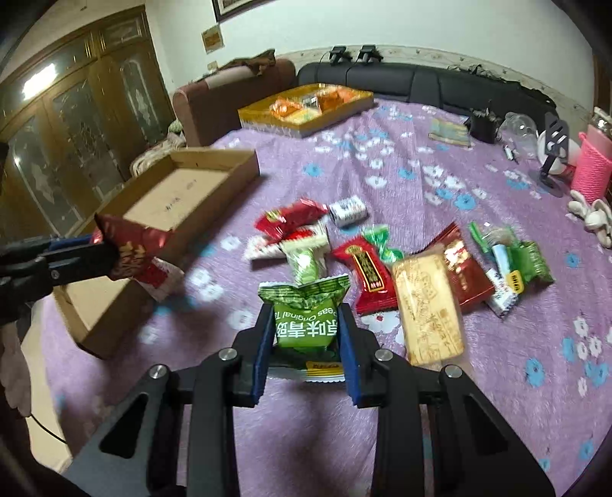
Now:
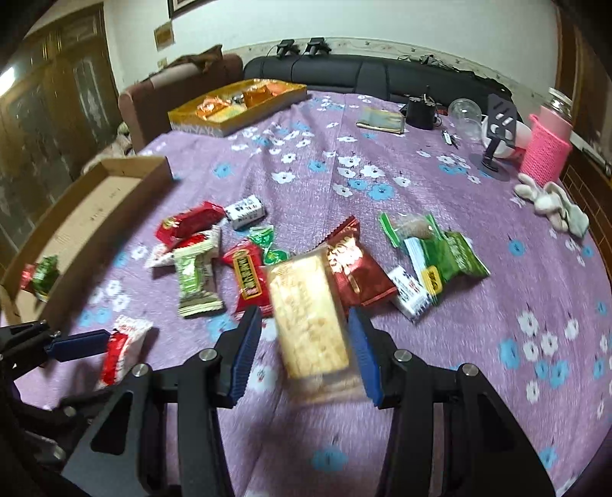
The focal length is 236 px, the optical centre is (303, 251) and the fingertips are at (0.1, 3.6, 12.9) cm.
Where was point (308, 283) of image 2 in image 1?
[431, 278]
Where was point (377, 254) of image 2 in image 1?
[475, 257]
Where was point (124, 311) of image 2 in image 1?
[217, 301]
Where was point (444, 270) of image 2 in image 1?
[525, 274]
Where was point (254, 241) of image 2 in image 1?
[369, 239]
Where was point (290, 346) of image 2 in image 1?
[414, 335]
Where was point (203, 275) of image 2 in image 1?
[320, 268]
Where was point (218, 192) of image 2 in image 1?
[312, 191]
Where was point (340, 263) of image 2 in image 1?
[453, 263]
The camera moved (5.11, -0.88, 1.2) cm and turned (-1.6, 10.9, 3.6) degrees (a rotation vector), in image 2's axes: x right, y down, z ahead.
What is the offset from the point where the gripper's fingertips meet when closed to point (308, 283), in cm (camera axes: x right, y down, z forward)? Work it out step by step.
Match in image 1: (431, 278)
Lens distortion: too large to triangulate
Depth by eye ~ 13.2 cm
Right of the camera = (x - centre x) * depth / focal length = (308 - 303) * 13.2 / 236 = 0.3 cm
Down from the camera = (y - centre y) * depth / focal length = (283 - 251) * 13.2 / 236 = 1.8 cm
Offset = (right, down, depth) - fingertips = (0.3, 1.8, 13.2) - (0.1, 3.6, 12.9) = (0.2, -1.8, 0.3) cm
Is that point where the fingertips would close? maybe
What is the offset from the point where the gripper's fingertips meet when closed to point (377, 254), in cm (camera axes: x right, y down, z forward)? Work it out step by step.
Match in image 1: (475, 257)
Lens distortion: too large to triangulate
Depth by eye ~ 17.8 cm
Right of the camera = (x - centre x) * depth / focal length = (377 - 303) * 17.8 / 236 = 5.6 cm
Down from the camera = (y - centre y) * depth / focal length = (254 - 251) * 17.8 / 236 = 0.2 cm
Offset = (right, down, depth) - fingertips = (5.6, 0.2, 17.8) - (0.1, 3.6, 12.9) = (5.5, -3.4, 4.9) cm
Is that point where the fingertips would close? no
